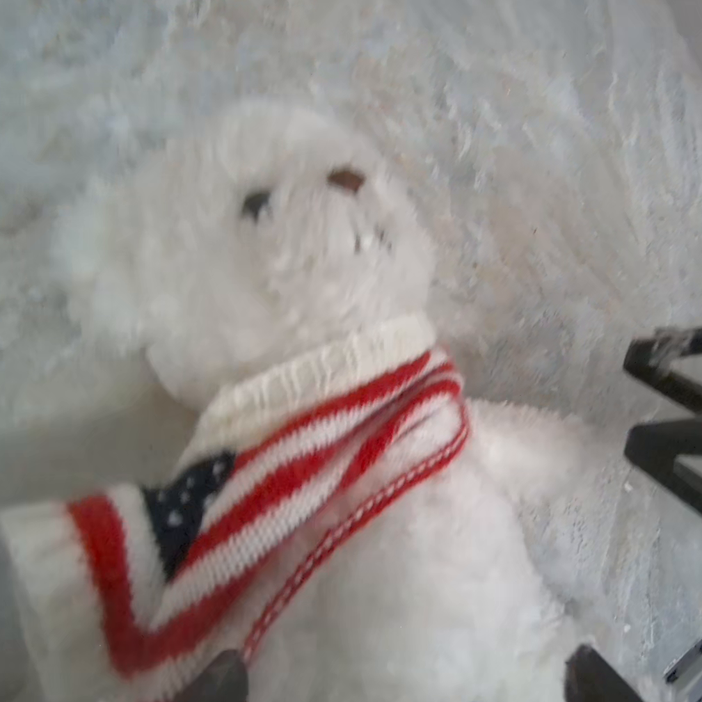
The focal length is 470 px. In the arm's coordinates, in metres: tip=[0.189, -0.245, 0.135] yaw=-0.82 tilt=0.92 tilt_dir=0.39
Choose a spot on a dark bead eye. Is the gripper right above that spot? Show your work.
Dark bead eye: at (258, 199)
Going straight down, the gripper lands at: (274, 636)
Gap right in the image ≈ -0.036 m
Gap up in the image ≈ 0.123 m
Image right, in the arm's axes = (cos(yaw), sin(yaw)) = (cos(-0.82), sin(-0.82)) = (0.682, -0.731)
Image up, in the arm's axes = (-sin(yaw), cos(yaw)) = (0.731, 0.682)
Move = gap right × image right + gap up × image up = -0.036 × (0.682, -0.731) + 0.123 × (0.731, 0.682) = (0.065, 0.110) m
Goal = tip + move = (0.189, -0.245) + (0.065, 0.110) = (0.254, -0.135) m
Distance to move = √(0.065² + 0.110²) = 0.128 m
Lined up (within 0.02 m)? 0.128 ≥ 0.02, so no
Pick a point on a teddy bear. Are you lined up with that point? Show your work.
Teddy bear: at (323, 547)
Going straight down, the gripper lands at: (274, 636)
Gap right in the image ≈ -0.006 m (measured parallel to the ground, though from here the point appears right of the landing spot)
Gap up in the image ≈ 0.026 m
Image right, in the arm's axes = (cos(yaw), sin(yaw)) = (cos(-0.82), sin(-0.82)) = (0.682, -0.731)
Image up, in the arm's axes = (-sin(yaw), cos(yaw)) = (0.731, 0.682)
Move = gap right × image right + gap up × image up = -0.006 × (0.682, -0.731) + 0.026 × (0.731, 0.682) = (0.015, 0.022) m
Goal = tip + move = (0.189, -0.245) + (0.015, 0.022) = (0.204, -0.223) m
Distance to move = √(0.015² + 0.022²) = 0.027 m
Lined up (within 0.02 m)? 0.027 ≥ 0.02, so no
